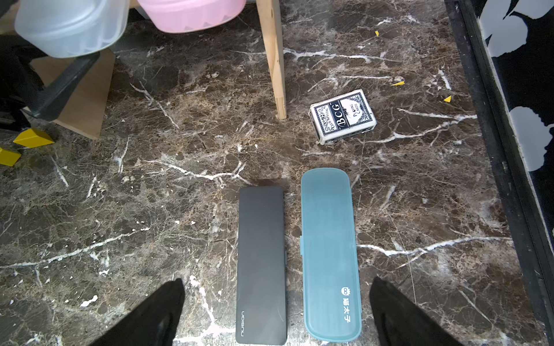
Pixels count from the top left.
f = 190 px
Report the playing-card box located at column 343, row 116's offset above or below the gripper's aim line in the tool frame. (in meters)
You'd move 0.029 meters up.
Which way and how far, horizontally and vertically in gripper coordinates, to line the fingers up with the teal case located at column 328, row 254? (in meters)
Shift 0.075 meters right and 0.124 meters down.
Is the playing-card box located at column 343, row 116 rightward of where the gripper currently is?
yes
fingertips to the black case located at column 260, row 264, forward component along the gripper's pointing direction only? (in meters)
0.132 meters from the fingertips.
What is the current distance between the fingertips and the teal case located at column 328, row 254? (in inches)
Estimated at 7.9 inches.
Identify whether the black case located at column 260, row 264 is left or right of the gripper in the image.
It's left for the black case located at column 260, row 264.
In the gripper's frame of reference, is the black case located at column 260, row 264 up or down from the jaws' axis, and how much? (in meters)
The gripper should go 0.137 meters down.
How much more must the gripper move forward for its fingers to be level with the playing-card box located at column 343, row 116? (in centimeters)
Around 26.5 centimeters forward.
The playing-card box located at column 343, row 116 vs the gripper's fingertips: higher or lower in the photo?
The playing-card box located at column 343, row 116 is higher in the photo.
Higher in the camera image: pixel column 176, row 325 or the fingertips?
In the camera image, the fingertips appear higher than pixel column 176, row 325.
